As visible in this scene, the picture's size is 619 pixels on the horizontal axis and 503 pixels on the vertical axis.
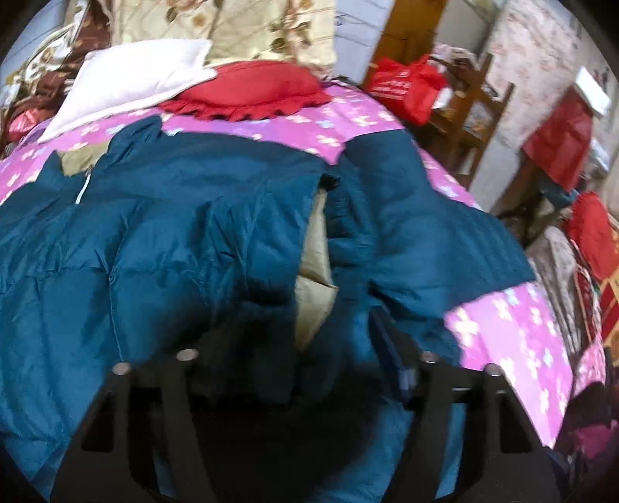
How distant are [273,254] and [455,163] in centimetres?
128.6

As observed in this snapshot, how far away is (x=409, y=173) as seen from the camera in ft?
0.649

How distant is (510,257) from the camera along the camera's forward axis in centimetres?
29.5

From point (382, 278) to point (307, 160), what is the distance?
6.63 inches

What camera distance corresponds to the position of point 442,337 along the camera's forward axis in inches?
6.36

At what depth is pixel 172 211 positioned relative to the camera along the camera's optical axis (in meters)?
0.176

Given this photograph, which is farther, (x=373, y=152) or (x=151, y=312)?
(x=373, y=152)

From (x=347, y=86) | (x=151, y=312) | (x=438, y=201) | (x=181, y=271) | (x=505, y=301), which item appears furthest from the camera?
(x=347, y=86)

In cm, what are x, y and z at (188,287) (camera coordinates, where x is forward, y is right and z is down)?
(14.6, -8.0, 2.3)

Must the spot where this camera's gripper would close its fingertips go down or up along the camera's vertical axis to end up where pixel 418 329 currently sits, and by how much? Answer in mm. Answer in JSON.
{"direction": "down", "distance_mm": 25}

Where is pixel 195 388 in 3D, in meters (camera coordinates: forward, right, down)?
(0.061, -0.035, 0.043)

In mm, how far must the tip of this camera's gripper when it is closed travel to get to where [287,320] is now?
23

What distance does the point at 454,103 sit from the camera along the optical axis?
76.1 cm

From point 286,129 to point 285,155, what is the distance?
151 mm

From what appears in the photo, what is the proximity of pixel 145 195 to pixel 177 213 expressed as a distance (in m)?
0.043

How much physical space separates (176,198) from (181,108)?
295 mm

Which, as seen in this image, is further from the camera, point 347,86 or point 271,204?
point 347,86

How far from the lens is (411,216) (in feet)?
0.592

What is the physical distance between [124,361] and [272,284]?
0.113m

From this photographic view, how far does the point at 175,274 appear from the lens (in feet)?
0.487

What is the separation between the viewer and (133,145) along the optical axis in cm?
19.5

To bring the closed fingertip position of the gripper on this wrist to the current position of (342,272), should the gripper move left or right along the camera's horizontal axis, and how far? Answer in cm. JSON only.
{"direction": "right", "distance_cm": 2.8}

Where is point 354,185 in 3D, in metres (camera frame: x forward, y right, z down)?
(0.214, 0.045, -0.064)

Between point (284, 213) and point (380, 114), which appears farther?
point (380, 114)

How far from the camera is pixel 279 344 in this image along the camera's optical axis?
0.136 meters

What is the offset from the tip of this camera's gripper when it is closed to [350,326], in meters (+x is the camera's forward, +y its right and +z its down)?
(0.022, 0.029, 0.014)

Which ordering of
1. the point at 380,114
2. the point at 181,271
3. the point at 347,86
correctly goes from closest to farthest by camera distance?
1. the point at 181,271
2. the point at 380,114
3. the point at 347,86
